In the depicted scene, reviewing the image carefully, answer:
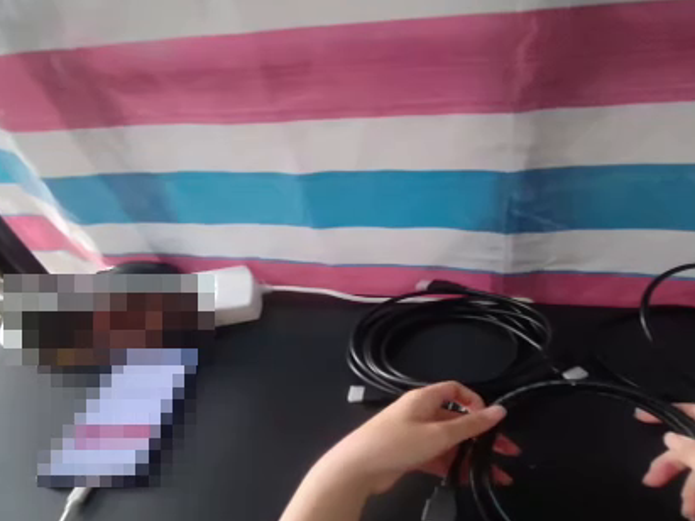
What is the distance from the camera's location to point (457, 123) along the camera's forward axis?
39.0cm

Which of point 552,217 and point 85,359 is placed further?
point 85,359

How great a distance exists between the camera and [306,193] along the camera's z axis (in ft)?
1.56

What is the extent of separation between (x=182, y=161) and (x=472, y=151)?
244 mm

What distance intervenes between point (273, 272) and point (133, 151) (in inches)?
7.60

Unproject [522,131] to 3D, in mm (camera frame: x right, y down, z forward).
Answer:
(127, -121, 383)

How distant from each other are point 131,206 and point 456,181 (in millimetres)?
322

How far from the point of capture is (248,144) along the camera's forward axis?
1.468 ft

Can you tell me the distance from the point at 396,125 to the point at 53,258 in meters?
0.64

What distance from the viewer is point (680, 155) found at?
0.37 m

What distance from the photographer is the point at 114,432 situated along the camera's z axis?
1.348 ft

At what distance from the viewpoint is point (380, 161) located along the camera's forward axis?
42.6 centimetres

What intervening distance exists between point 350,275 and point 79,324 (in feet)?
0.82

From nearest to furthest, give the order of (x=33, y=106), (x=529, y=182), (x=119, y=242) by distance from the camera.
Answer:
(x=529, y=182), (x=33, y=106), (x=119, y=242)

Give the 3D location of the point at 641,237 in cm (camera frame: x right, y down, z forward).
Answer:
(24.8, -2.5, 42.8)

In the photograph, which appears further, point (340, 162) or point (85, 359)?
point (85, 359)

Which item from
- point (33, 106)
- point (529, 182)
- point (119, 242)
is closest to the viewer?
point (529, 182)

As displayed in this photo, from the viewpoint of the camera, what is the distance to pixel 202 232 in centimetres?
55.6

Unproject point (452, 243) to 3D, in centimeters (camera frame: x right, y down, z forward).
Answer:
(9.6, -2.0, 47.3)

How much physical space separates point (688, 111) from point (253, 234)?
38.3 cm

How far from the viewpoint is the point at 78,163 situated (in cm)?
51.3

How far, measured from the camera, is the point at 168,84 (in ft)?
1.39
